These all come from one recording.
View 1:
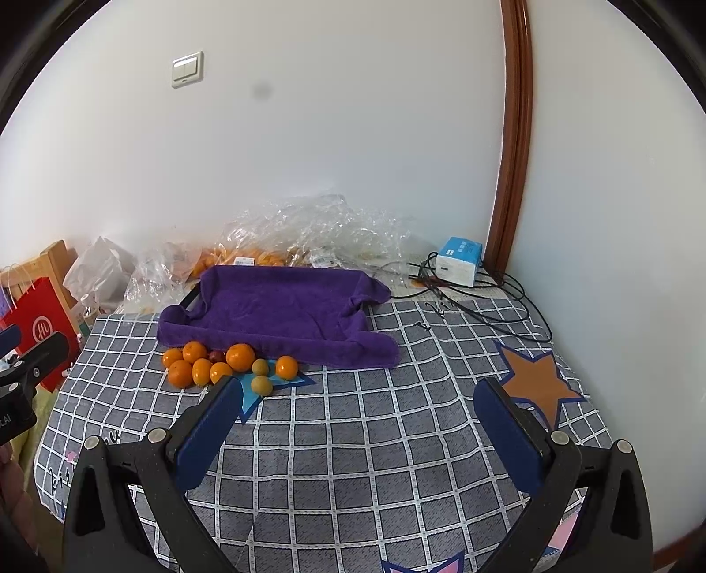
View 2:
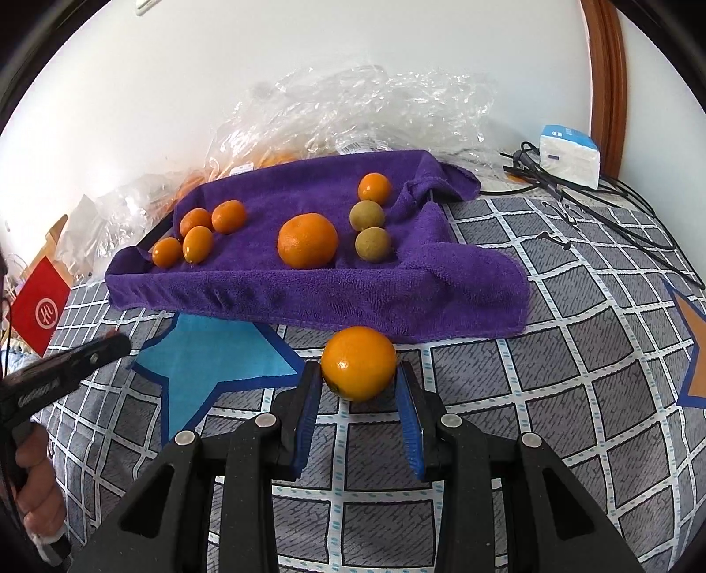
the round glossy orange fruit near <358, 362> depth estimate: 4.2 inches
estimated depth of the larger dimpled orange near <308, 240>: 6.7 inches
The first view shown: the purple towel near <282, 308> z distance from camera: 18.4 inches
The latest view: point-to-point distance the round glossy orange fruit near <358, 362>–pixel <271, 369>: 2.6 inches
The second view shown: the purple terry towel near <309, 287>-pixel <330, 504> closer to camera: pixel <330, 504>
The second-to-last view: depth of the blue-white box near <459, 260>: 21.1 inches
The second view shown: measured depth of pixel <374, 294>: 5.2 inches
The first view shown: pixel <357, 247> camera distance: 23.4 inches
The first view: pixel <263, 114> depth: 18.9 inches
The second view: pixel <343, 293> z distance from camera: 5.4 inches
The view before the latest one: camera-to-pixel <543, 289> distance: 20.2 inches
